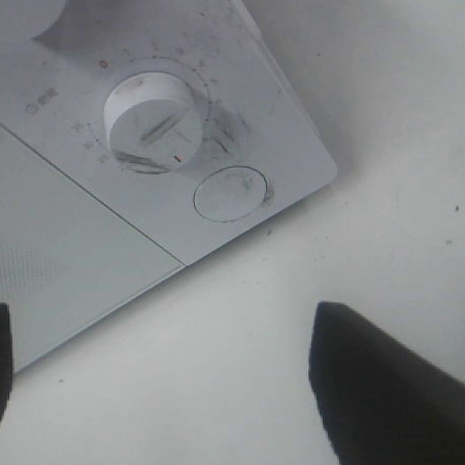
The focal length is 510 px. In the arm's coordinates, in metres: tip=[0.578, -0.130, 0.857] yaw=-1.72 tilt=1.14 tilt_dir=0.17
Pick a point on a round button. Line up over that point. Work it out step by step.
Round button: pixel (232, 194)
Spot straight below the gripper: (334, 450)
Offset right in the image ~ -0.011 m
Offset up in the image ~ 0.104 m
Image right, in the arm's axes = (cos(yaw), sin(yaw)) = (cos(-1.72), sin(-1.72)) = (-0.149, -0.989)
Image up, in the arm's axes = (-sin(yaw), cos(yaw)) = (0.989, -0.149)
Move = offset right * image right + offset up * image up = -0.011 * (-0.149, -0.989) + 0.104 * (0.989, -0.149) = (0.104, -0.005) m
New position = tip + move = (0.578, -0.130) + (0.104, -0.005) = (0.682, -0.135) m
Distance to move = sqrt(0.104**2 + (-0.005)**2) = 0.104 m
Lined up already (within 0.02 m)? 0.104 >= 0.02, so no
